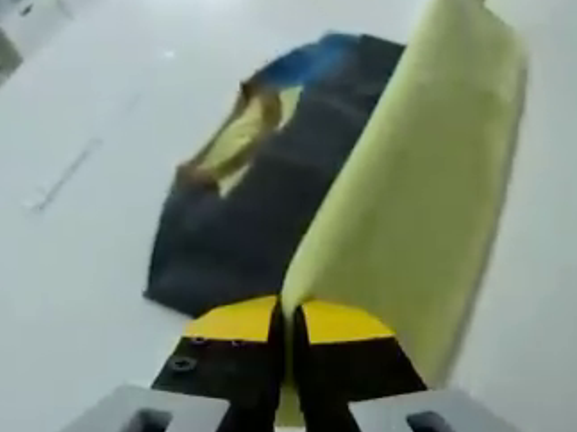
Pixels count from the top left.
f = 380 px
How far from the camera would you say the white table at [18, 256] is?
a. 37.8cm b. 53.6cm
a. 37.8cm
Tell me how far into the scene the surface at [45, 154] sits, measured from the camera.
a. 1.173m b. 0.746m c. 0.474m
c. 0.474m
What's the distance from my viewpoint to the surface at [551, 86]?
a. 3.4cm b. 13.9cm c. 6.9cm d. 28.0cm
d. 28.0cm
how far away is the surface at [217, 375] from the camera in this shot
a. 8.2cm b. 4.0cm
a. 8.2cm
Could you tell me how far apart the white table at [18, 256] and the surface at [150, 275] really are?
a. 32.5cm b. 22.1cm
b. 22.1cm
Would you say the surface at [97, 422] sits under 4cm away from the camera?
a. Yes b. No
b. No
